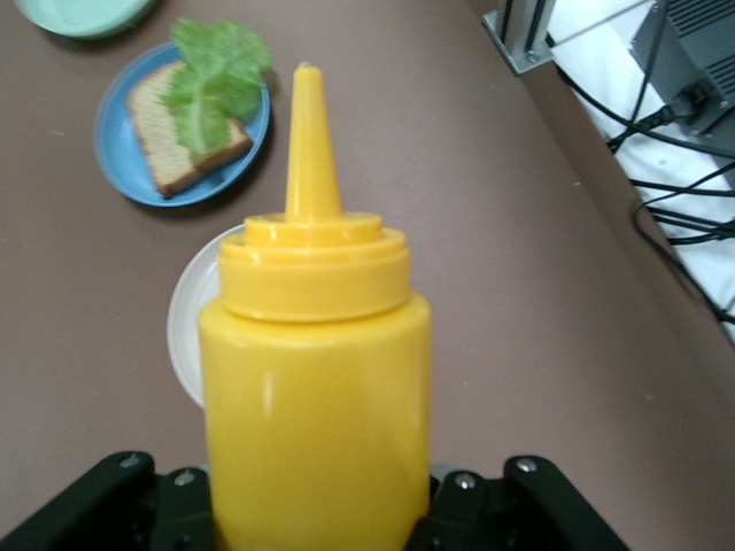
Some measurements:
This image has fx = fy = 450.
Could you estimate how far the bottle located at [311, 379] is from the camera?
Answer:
around 7.7 centimeters
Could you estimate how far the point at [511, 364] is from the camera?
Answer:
around 40.8 centimeters
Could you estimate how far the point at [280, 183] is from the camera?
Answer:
around 46.6 centimeters
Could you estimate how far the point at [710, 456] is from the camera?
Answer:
around 37.6 centimeters
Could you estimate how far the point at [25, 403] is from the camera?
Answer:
around 45.7 centimeters
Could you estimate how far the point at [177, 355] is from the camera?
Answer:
around 42.6 centimeters
